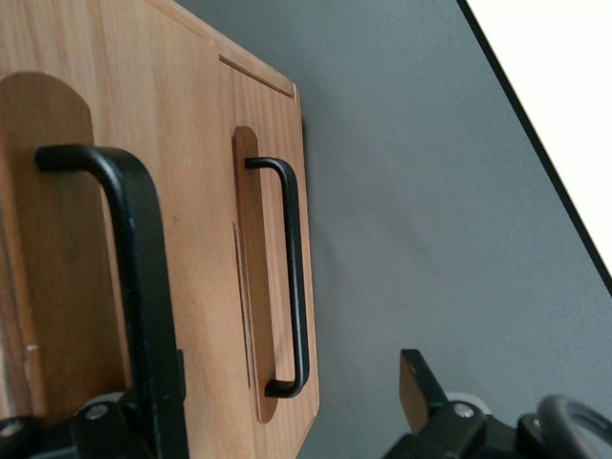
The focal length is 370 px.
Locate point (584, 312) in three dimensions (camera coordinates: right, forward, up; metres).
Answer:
(0.231, 0.307, -0.069)

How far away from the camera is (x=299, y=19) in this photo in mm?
347

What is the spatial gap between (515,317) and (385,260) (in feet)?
0.407

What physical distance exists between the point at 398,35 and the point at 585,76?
151 millimetres

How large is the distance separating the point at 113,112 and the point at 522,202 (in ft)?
1.011

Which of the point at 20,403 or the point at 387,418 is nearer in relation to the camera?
the point at 20,403

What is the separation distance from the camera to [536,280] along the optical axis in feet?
1.035

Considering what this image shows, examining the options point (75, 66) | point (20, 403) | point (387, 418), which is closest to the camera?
point (20, 403)

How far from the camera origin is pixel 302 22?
346 millimetres

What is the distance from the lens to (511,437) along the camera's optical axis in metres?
0.092

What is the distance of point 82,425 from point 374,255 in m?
0.293

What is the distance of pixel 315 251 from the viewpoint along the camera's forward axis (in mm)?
377

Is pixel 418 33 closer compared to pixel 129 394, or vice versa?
pixel 129 394

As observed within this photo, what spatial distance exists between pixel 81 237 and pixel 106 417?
56mm

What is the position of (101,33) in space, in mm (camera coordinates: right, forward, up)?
(-75, 132, 71)

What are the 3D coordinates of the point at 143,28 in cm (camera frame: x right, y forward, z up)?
(-6.9, 15.2, 8.4)

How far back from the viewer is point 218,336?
0.626ft

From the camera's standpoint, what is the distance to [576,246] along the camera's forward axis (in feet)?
0.992

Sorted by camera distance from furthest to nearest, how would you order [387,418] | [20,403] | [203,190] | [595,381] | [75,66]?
[387,418]
[595,381]
[203,190]
[75,66]
[20,403]

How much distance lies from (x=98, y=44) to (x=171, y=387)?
0.393 feet

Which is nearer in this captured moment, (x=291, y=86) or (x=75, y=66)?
(x=75, y=66)

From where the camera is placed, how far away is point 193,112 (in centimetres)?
18.4

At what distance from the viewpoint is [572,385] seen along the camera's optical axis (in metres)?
0.319
